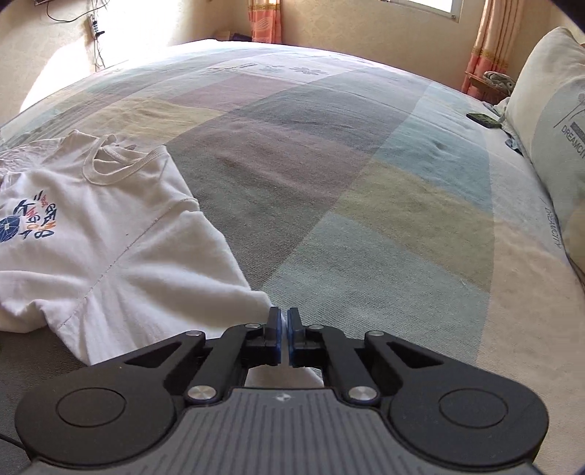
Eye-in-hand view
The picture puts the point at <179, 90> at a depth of 495 mm.
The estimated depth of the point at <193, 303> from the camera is 172 mm.
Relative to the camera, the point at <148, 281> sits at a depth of 183 mm.
